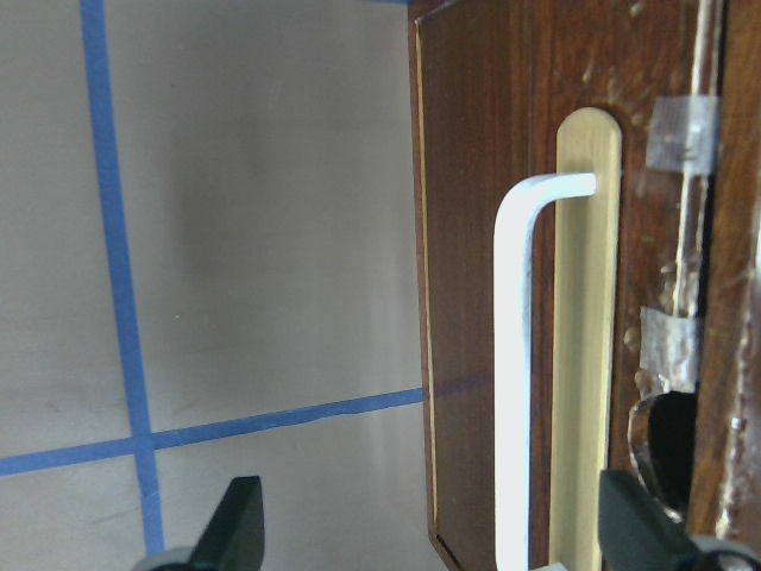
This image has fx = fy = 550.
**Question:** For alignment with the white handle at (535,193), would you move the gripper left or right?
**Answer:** right

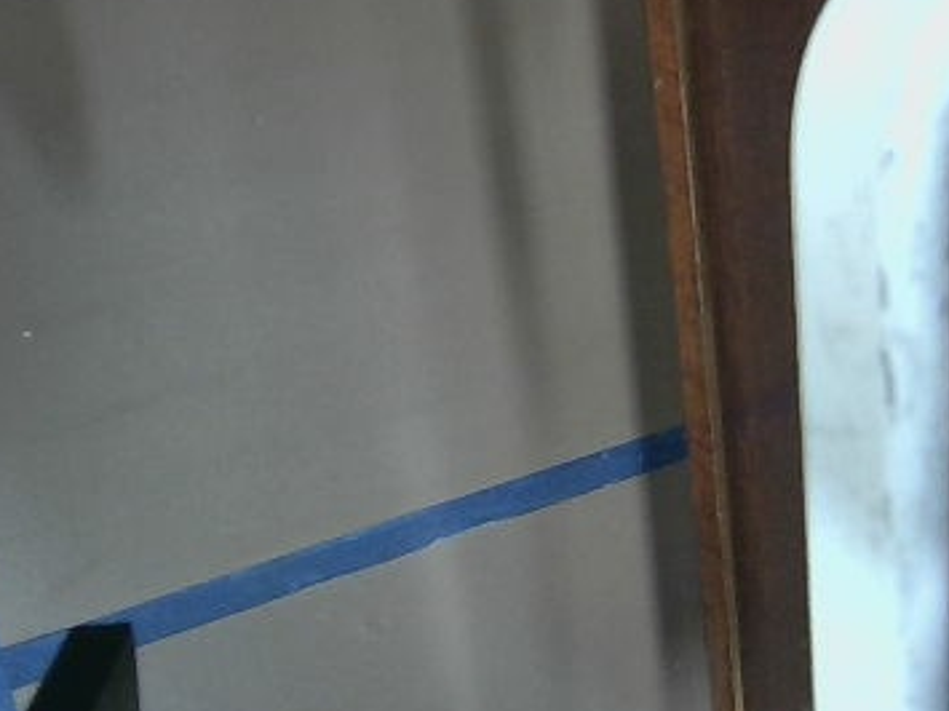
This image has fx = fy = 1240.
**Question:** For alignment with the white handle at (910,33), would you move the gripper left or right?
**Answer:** right

